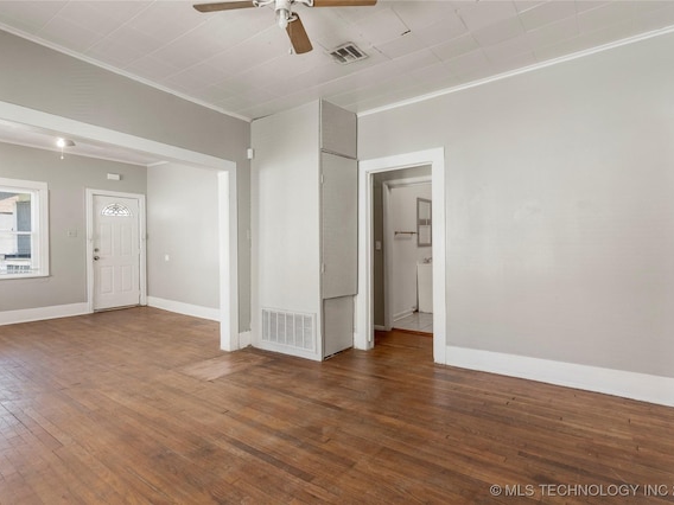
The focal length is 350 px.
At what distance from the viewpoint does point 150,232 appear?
7468mm

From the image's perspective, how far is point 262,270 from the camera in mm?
4506

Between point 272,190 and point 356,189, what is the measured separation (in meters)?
1.06

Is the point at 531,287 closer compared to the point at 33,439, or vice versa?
the point at 33,439

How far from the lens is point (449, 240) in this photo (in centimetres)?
382

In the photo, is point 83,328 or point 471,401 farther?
point 83,328

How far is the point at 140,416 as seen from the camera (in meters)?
2.66

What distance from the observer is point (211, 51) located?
9.87ft

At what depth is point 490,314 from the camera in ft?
11.8

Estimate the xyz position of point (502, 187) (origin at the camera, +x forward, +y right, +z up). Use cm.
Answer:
(352, 162, 64)

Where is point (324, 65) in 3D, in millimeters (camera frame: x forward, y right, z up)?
(3261, -119, 1728)

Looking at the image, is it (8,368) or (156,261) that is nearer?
(8,368)

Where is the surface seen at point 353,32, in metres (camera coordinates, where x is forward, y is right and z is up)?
(2.78, 0.12, 1.73)

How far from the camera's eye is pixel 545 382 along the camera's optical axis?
329 centimetres

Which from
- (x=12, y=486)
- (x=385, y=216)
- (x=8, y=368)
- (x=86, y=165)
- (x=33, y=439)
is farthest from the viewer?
(x=86, y=165)

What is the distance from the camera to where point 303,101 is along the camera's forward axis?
13.3 feet

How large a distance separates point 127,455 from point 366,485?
4.83ft

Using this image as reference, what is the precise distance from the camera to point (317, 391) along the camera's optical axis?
3125 millimetres

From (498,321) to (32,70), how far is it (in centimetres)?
464

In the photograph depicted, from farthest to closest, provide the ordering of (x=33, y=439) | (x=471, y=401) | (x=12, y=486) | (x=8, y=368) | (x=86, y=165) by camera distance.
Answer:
(x=86, y=165) → (x=8, y=368) → (x=471, y=401) → (x=33, y=439) → (x=12, y=486)

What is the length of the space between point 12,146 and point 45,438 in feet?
18.6

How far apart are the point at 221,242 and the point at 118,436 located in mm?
2531

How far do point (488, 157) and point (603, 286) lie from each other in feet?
5.06
